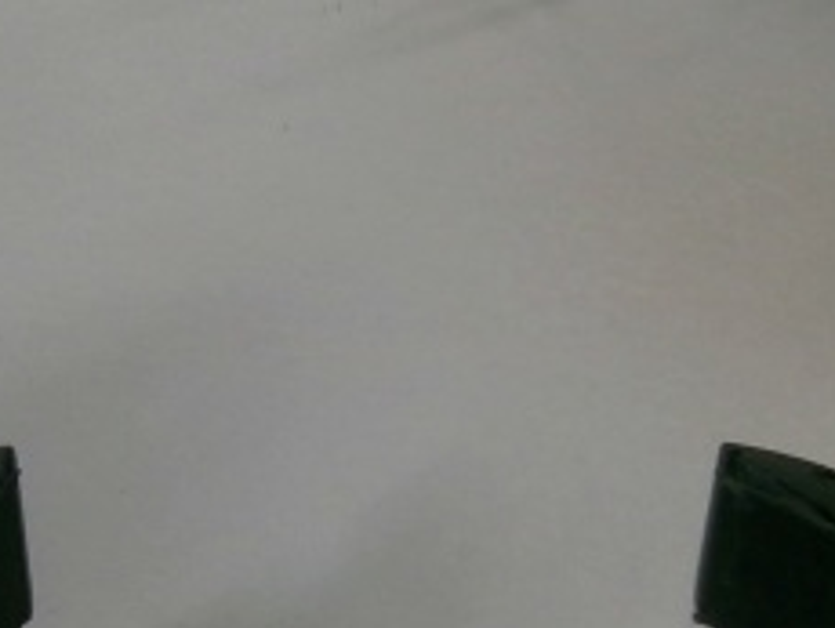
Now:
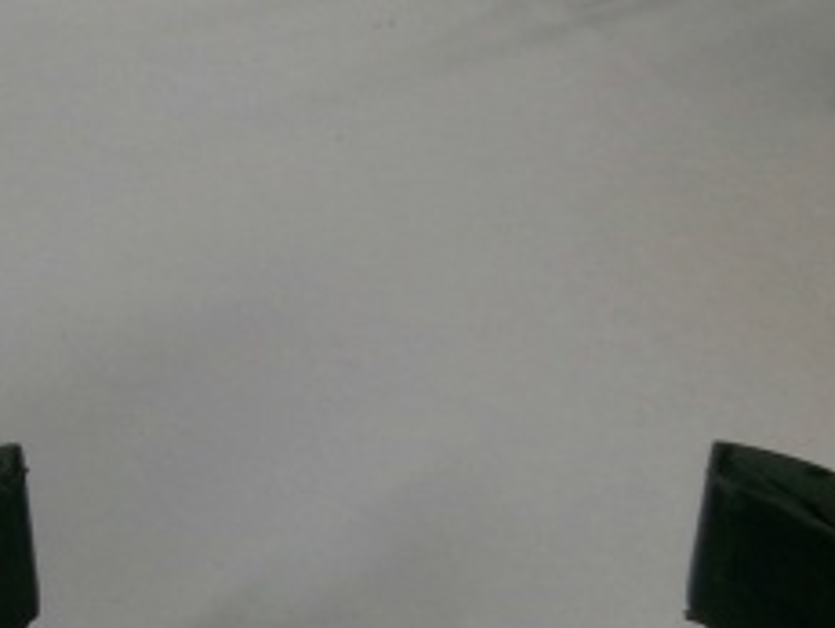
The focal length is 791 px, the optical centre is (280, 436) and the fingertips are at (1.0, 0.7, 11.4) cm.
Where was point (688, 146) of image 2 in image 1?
[640, 127]
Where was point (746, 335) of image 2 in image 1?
[699, 318]
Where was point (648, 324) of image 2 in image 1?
[604, 311]
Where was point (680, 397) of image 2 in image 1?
[638, 385]
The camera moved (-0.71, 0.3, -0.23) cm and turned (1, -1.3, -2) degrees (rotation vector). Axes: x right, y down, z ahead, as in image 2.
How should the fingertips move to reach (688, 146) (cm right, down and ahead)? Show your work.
Match in image 1: (640, 127)
Lens distortion: small
Without the rotation = (640, 127) rotated by (-1, 1.3, 2) degrees = (670, 153)
Parallax in x = 670 - 688 = -18 px
Pixels from centre = 670 - 280 = 390 px
Depth = (focal length · move right - pixels from centre · move ahead) / parallax = (791 · (-0.71) - 390 · (-0.23)) / (-18) = (-561.61 - (-89.7)) / (-18) = -471.91 / (-18) = 26.2 cm
Right of the camera = (x - centre x) · depth / focal length = (688 - 280) · 26.2 / 791 = 13.5 cm
Down from the camera = (y - centre y) · depth / focal length = (146 - 436) · 26.2 / 791 = -9.6 cm
Offset = (right, down, depth) - fingertips = (13.5, -9.6, 26.2) - (1.0, 0.7, 11.4) = (12.5, -10.3, 14.8) cm
Would closing now pinch that exact spot? no
